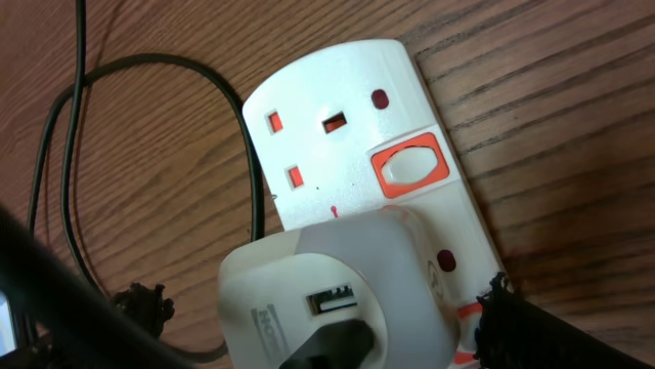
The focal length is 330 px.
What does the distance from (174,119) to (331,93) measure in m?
0.112

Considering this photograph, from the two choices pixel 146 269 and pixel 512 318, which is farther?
pixel 146 269

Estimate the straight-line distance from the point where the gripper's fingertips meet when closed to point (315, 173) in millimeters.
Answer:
45

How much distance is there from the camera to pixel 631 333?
0.102 metres

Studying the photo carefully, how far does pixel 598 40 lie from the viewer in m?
0.102

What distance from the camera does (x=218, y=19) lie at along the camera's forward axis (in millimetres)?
167

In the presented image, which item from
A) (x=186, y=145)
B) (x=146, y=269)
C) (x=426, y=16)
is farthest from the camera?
(x=146, y=269)

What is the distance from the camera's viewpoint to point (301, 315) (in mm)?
86

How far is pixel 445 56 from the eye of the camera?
0.397 feet

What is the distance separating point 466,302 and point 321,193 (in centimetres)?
5.8

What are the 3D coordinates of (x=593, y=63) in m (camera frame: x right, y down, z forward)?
(0.084, -0.037, 0.102)

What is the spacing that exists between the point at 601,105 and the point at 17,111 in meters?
0.371

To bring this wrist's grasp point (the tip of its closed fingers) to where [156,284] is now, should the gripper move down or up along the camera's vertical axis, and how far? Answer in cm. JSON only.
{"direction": "down", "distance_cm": 2.7}

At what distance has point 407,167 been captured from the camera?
0.106 m

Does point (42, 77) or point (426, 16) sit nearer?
point (426, 16)

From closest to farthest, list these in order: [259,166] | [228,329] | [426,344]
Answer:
1. [426,344]
2. [228,329]
3. [259,166]

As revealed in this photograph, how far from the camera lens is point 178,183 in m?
0.188

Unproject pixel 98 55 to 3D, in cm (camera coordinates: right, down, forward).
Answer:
(-14.5, -8.2, 21.2)

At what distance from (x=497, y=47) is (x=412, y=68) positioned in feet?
0.106

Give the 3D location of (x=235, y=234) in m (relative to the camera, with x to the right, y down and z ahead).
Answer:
(-0.046, 0.026, 0.172)

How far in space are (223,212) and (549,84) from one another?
15.1cm

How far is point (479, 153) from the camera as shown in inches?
4.66

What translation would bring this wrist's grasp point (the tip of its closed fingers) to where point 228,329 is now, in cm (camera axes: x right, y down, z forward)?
(-2.8, 0.8, 0.1)

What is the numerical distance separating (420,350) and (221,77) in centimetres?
15.0

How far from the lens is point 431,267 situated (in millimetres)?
85

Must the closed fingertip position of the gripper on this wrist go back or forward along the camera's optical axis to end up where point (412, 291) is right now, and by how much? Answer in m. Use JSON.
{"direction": "back", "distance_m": 0.018}

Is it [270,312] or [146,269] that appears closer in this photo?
[270,312]
